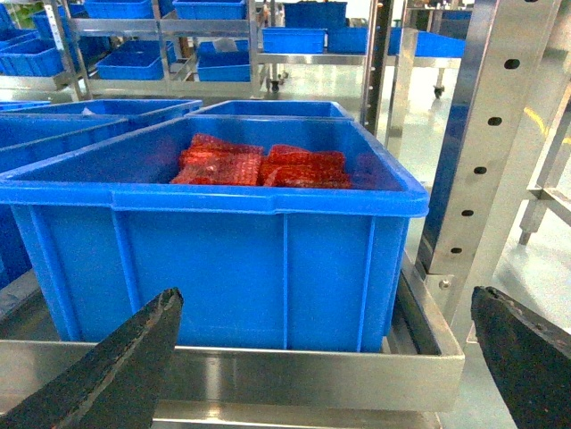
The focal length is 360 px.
Q1. If the gripper moves 34 cm in the direction it points, is it still short of the large blue bin at 274,267, or not? (Y/N)
A1. N

Q2. gripper to the large blue bin at 274,267: go left or go right?
A2. left

